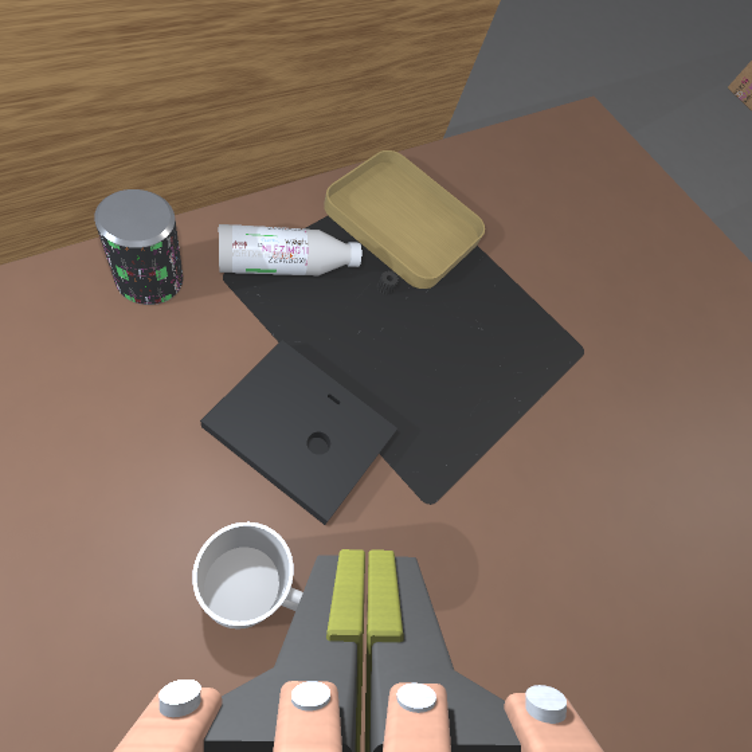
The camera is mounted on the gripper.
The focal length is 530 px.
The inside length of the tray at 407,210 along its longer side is 19 centimeters.
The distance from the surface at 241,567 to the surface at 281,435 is 13 centimeters.
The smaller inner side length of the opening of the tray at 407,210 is 15 centimeters.
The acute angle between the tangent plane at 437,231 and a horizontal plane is 0°.
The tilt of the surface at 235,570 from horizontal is 0°.
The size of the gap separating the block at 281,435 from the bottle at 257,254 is 9 centimeters.
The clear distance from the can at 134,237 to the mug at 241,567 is 29 centimeters.
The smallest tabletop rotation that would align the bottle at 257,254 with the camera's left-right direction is 7°.
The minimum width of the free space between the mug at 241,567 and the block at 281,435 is 6 centimeters.
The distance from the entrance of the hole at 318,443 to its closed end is 2 centimeters.
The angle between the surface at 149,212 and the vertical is 90°.
